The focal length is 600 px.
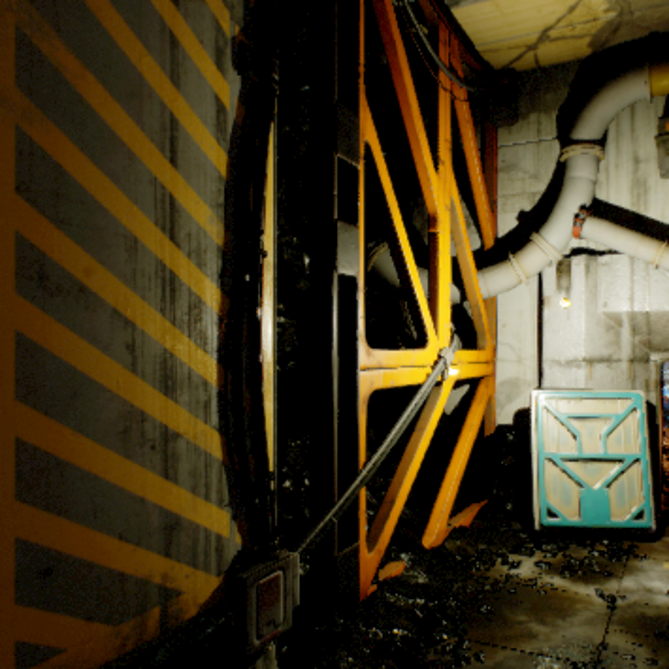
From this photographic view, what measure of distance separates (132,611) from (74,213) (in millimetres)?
2198

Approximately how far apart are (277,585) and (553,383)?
5874 mm

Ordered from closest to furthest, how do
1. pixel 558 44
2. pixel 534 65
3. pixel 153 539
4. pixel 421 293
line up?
pixel 153 539 → pixel 421 293 → pixel 558 44 → pixel 534 65

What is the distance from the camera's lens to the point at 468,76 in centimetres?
988

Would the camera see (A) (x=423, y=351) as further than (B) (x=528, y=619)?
Yes

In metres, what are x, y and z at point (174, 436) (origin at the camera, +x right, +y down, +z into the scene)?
(-0.95, 0.63, 3.81)

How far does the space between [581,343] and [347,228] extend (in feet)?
15.8

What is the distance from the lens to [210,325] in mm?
4089

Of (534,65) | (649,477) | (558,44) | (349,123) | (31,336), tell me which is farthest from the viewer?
(534,65)

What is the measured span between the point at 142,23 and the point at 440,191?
467cm

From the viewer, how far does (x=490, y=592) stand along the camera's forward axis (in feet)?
20.6

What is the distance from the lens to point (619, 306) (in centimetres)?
845

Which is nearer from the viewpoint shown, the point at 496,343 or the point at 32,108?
the point at 32,108

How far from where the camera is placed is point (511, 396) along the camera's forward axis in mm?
9568

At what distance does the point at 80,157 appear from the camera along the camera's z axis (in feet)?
10.9

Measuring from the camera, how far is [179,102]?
3.91 m

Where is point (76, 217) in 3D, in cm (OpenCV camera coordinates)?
(-129, -59, 330)

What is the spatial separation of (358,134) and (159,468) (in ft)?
11.8

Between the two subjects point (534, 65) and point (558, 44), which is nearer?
point (558, 44)

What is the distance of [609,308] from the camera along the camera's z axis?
853cm

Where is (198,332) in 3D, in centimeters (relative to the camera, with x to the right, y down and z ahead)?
(-84, -1, 400)

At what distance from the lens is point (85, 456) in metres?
3.31

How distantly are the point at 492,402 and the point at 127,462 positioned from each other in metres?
7.07
